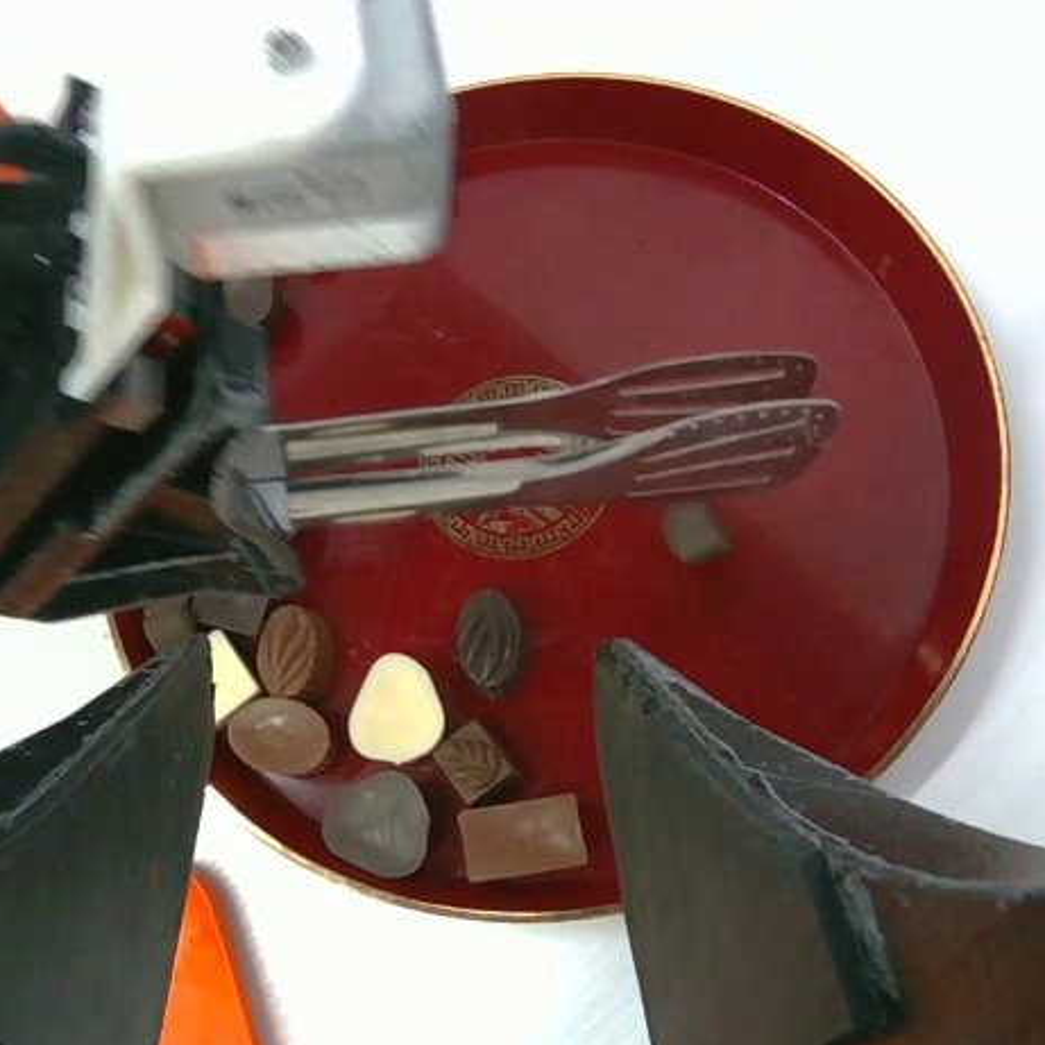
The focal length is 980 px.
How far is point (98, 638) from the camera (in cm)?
36.9
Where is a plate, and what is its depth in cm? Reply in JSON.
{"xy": [672, 232], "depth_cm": 36.3}
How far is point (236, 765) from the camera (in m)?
0.326
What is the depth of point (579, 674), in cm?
31.9
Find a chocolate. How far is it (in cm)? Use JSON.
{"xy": [517, 837], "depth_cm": 29.3}
